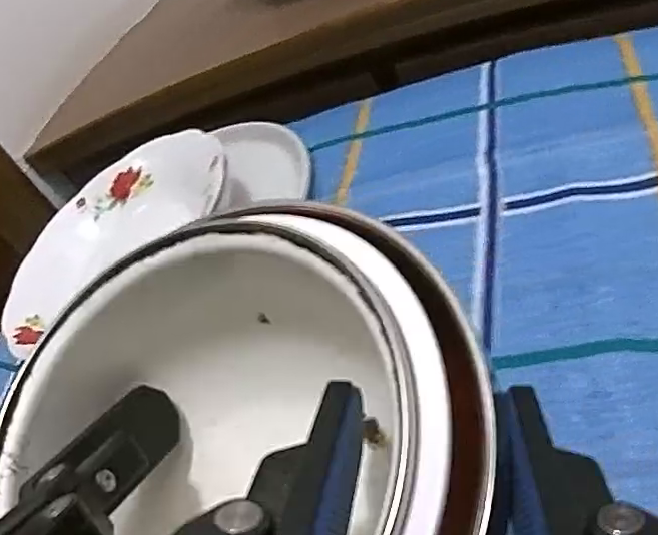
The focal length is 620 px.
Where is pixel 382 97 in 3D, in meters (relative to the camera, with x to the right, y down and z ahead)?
(0.031, -0.105, 0.369)

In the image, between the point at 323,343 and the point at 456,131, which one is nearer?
the point at 323,343

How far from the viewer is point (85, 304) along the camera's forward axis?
148 millimetres

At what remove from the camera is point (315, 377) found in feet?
0.49

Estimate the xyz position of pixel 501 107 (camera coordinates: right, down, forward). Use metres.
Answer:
(0.088, -0.083, 0.304)

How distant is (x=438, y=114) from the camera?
327 mm

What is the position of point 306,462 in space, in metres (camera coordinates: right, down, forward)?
(-0.004, 0.030, 0.093)

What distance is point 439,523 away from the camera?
0.08 metres

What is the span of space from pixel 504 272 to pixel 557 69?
13.7 cm

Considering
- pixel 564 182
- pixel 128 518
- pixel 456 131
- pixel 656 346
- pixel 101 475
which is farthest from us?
pixel 456 131

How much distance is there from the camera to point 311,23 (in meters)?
0.40

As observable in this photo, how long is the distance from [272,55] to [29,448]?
33.0 cm

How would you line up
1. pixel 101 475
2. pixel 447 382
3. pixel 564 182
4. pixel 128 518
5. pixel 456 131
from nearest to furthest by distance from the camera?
pixel 447 382 → pixel 101 475 → pixel 128 518 → pixel 564 182 → pixel 456 131

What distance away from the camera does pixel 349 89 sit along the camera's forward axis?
16.39 inches

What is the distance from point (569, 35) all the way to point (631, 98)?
102 millimetres

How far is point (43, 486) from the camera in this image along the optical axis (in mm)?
109

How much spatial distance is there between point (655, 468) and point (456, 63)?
294mm

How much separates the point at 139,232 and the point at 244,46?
6.10 inches

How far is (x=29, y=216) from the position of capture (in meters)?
0.55

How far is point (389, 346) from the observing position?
0.10 meters

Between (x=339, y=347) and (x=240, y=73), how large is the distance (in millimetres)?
327

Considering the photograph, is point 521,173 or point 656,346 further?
point 521,173

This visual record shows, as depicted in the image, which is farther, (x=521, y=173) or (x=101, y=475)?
(x=521, y=173)
